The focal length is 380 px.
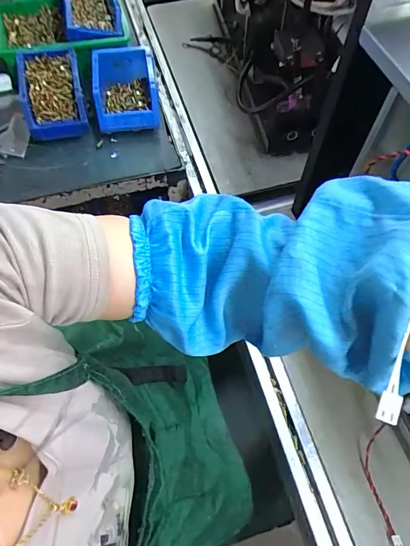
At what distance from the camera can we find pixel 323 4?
596 mm

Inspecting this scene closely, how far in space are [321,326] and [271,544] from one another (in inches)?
38.98

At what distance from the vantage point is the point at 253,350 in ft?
1.747

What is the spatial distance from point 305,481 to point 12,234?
0.451 m

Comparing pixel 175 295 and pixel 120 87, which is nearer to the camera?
pixel 175 295

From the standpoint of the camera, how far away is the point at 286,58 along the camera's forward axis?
66.4 cm

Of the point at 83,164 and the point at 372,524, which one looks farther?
the point at 83,164

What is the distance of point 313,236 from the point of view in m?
0.232

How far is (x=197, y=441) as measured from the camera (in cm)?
60.1

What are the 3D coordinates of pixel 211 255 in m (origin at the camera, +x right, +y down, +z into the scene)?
(0.004, -0.013, 0.271)

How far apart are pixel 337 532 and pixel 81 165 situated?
0.648m

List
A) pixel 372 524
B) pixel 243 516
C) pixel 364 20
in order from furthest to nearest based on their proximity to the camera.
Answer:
pixel 243 516 > pixel 372 524 > pixel 364 20

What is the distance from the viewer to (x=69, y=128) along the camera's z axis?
2.154 ft

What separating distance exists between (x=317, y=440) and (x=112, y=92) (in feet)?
2.213

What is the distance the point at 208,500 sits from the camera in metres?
0.543

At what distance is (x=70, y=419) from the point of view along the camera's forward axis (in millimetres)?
254

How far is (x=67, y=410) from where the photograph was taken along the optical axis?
0.831 ft

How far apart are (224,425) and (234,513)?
4.99 inches

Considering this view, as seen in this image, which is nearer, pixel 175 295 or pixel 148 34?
pixel 175 295

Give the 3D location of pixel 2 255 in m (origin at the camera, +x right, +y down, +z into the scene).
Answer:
(-0.114, -0.010, 0.215)

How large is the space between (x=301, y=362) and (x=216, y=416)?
20.1 centimetres

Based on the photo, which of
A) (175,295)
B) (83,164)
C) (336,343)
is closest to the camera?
(336,343)

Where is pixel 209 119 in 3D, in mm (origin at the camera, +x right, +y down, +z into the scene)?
(9, -319, 795)
